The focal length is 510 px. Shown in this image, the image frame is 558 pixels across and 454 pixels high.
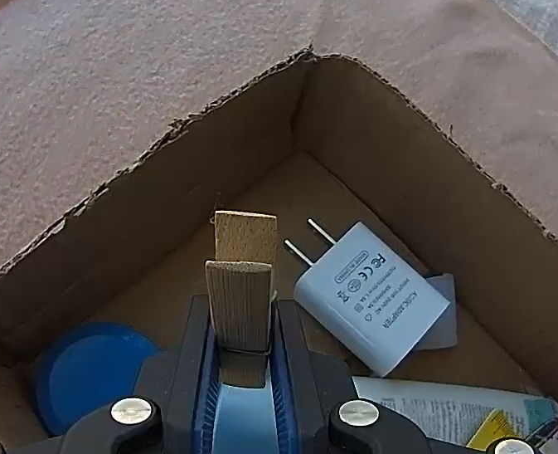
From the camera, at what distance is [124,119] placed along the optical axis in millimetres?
226

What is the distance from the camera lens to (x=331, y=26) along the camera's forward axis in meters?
0.264

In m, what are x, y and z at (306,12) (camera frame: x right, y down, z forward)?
(0.016, -0.117, 0.264)

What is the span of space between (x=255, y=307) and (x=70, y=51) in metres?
0.199

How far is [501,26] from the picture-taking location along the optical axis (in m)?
0.284

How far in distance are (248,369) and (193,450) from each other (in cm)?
4.0

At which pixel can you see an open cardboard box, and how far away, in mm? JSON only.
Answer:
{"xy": [407, 110], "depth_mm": 171}

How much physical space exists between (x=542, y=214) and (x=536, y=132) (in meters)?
0.051

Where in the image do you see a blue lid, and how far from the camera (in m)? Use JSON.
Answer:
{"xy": [92, 372], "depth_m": 0.165}

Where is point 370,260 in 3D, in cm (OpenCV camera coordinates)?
(3.3, 1.2, 18.3)

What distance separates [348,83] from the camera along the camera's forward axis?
0.591 ft

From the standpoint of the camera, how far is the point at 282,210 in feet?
0.706

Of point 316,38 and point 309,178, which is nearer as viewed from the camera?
point 309,178

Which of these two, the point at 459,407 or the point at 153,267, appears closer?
the point at 459,407

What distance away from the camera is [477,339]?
0.685 ft

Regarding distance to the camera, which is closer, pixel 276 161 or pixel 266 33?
pixel 276 161

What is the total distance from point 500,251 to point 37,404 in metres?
0.177

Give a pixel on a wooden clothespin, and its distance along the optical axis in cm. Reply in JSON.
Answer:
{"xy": [239, 276], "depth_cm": 9.5}

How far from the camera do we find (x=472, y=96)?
260 mm

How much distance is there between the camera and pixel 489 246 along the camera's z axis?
0.183 metres
